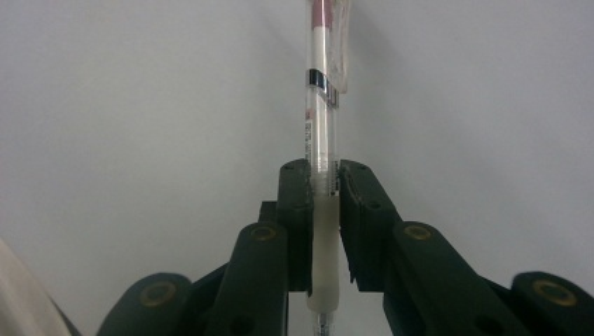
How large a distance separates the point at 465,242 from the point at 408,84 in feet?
0.28

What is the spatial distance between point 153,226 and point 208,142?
0.05m

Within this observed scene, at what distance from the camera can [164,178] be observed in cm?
15.8

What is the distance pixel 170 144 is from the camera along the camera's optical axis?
0.520 ft

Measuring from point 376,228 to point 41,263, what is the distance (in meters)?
0.17

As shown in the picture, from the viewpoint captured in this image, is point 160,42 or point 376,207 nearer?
point 376,207

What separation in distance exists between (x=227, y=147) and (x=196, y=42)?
0.06 meters

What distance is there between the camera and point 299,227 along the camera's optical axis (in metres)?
0.07

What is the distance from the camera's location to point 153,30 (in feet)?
0.53

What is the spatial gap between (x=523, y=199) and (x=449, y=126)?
5.3 centimetres

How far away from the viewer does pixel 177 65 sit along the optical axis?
0.16m

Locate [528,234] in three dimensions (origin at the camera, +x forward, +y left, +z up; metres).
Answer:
(0.155, -0.119, -0.034)

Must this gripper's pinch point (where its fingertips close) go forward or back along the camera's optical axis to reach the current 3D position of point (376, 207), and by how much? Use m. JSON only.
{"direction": "back", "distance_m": 0.037}

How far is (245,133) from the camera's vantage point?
158mm

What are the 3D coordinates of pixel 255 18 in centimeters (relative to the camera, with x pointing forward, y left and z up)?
(16.0, 2.2, 7.9)

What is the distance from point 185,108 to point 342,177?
0.10 m

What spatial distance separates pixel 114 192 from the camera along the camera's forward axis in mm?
158

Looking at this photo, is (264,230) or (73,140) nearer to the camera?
(264,230)

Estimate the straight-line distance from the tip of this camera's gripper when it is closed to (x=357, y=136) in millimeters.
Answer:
56

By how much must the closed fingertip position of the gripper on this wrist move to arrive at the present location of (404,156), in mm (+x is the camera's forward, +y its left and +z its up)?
(45, -47, 12)

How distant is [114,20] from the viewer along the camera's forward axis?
161mm

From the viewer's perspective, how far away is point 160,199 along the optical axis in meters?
0.16

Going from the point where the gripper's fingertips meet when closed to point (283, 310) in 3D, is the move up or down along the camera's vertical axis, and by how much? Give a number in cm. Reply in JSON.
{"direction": "down", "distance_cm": 1.7}

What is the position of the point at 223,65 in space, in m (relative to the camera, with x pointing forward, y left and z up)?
(0.160, 0.038, 0.054)
